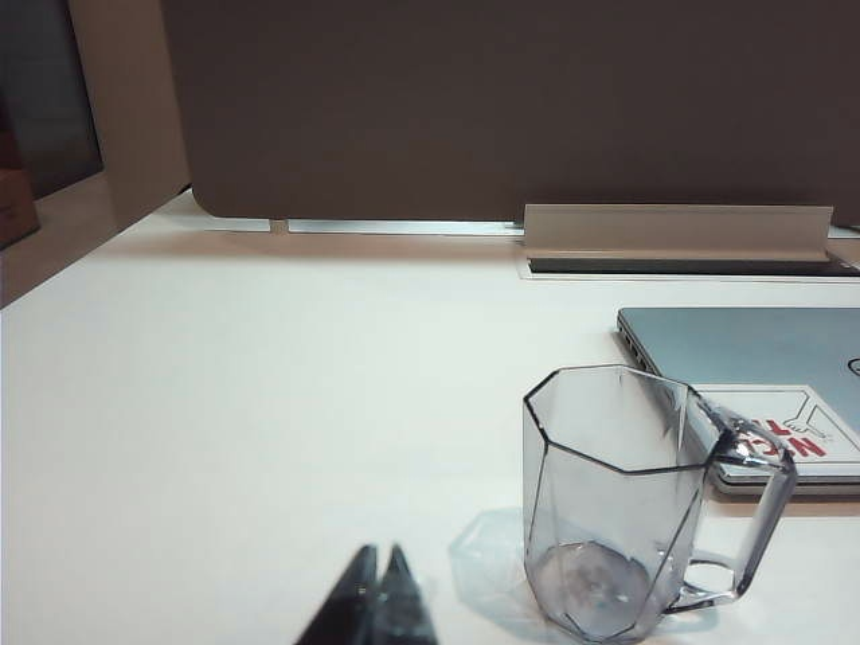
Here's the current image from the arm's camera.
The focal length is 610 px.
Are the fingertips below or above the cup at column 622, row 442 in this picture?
The fingertips appear below the cup at column 622, row 442 in the picture.
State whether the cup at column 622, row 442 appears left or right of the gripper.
Right for the cup at column 622, row 442.
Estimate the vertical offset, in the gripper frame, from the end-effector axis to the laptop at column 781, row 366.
It's 16.6 cm down in the gripper's frame.
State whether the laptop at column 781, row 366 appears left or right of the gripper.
Right for the laptop at column 781, row 366.
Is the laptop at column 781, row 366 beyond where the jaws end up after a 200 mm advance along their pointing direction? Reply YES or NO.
YES
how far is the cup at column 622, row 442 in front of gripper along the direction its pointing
16.6 cm ahead.
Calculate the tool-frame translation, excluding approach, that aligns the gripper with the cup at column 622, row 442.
The gripper should go 9.5 cm right and 11.3 cm down.
